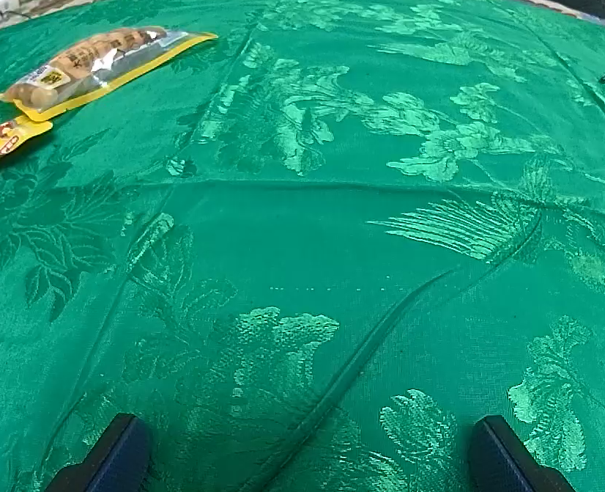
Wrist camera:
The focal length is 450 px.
Pixel [2, 355] has a depth from the camera of 13.2 centimetres.
From where the picture was taken, pixel [91, 243] is about 16.7 centimetres away.
The camera sees pixel [556, 474] at a depth of 7.6 centimetres.
